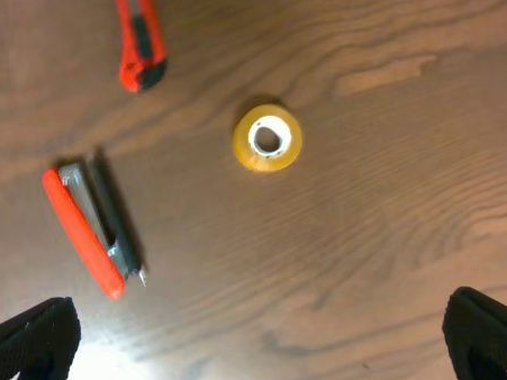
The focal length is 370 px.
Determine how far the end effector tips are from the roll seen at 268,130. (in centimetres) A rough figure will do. Right now, the roll seen at 268,130 is 24 cm from the gripper tips.
